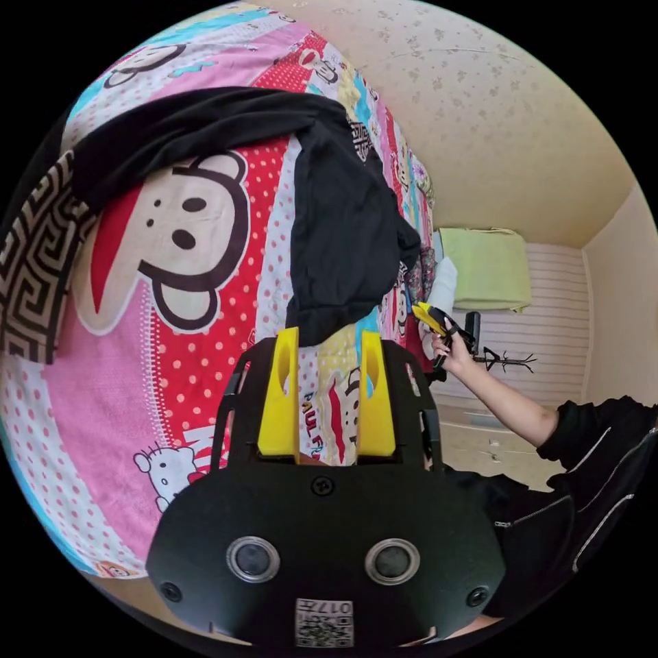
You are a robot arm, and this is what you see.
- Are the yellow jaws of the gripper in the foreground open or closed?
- Open
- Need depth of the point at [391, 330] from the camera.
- Roughly 55.4 cm.
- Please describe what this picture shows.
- A black gripper with yellow jaws is held over a colorful cartoon-print bedsheet on which a black garment with a patterned section is lying, while a person in dark clothing holds another black and yellow device at the right.
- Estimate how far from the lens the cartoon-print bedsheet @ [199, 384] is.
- 15.3 cm from the camera.
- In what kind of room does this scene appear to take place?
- A bedroom
